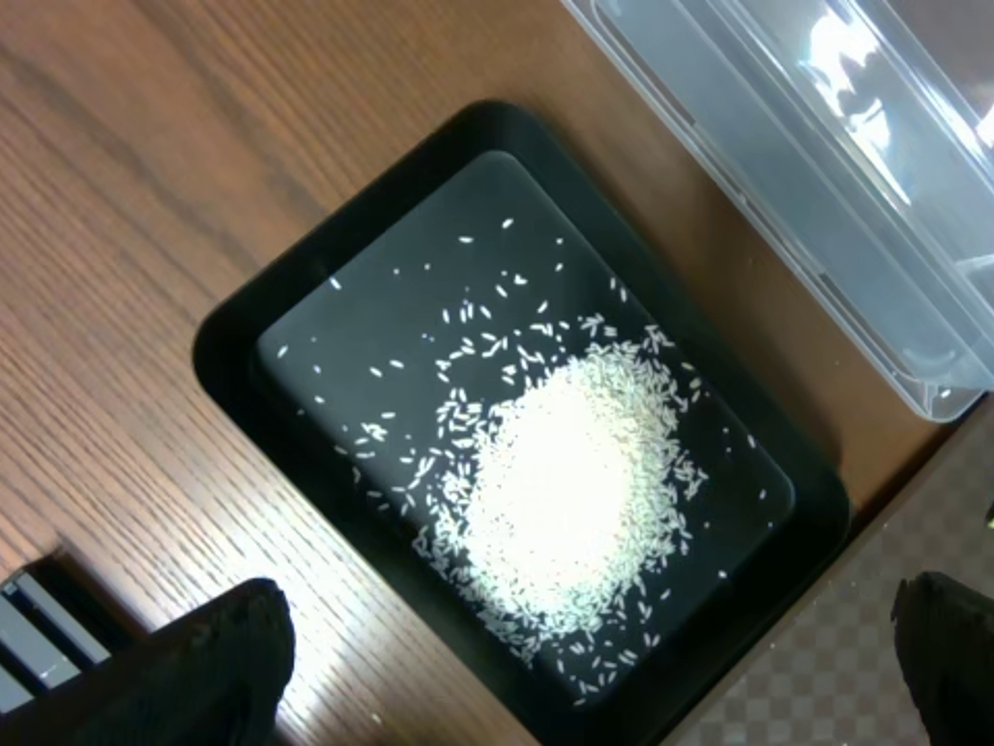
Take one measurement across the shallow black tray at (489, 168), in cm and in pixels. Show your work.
Actual span ≈ 29.2 cm
Edges: (333, 215), (745, 650)
Span in the image = √((745 − 333)² + (650 − 215)²) = 599 px
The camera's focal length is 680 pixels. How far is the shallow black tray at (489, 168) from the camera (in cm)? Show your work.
Depth = focal length × actual span ÷ span in the image = 680 × 29.2 ÷ 599 = 33.1 cm
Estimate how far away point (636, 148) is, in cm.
35.3
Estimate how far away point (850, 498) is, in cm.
36.7
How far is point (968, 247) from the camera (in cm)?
37.8
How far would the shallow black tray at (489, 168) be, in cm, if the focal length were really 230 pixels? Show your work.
Depth = focal length × actual span ÷ span in the image = 230 × 29.2 ÷ 599 = 11.2 cm
